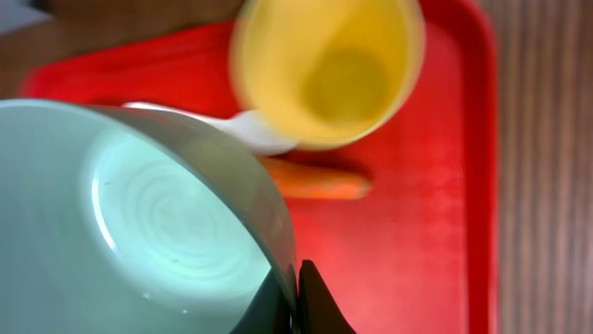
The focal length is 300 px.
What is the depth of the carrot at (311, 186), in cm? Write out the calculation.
Actual size ≈ 2.1 cm
Endpoints: (309, 198), (315, 167)
Size in pixels = sqrt((315 - 309)^2 + (198 - 167)^2) = 32 px
Depth = focal length * actual size / size in pixels = 300 * 2.1 / 32 = 19.7 cm
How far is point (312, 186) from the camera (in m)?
0.197
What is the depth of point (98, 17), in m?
0.272
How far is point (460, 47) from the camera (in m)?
0.176
